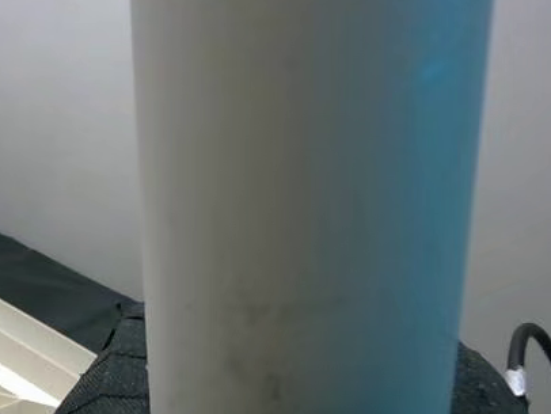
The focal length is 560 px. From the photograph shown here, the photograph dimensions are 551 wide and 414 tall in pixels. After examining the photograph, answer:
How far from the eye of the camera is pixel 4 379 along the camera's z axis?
49.3 centimetres

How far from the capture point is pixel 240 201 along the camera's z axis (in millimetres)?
53

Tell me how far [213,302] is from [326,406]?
0.016 m

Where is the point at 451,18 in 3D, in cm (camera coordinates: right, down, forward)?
(1.6, -1.7, 5.3)

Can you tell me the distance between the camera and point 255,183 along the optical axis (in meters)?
0.052

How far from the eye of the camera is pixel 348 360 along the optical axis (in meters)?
0.056

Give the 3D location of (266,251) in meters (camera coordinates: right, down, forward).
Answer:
(-0.001, 0.004, 0.053)

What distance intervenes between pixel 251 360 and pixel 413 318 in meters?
0.017

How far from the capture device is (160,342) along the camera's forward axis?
0.058 meters

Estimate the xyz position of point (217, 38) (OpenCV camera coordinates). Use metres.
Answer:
(-0.005, -0.015, 0.052)

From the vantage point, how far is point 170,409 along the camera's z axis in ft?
0.189

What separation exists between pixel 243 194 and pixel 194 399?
0.023 meters

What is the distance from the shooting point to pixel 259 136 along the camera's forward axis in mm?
51

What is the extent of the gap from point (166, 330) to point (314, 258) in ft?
0.059

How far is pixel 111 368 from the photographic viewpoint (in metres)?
0.071

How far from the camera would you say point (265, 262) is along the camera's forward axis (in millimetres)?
53
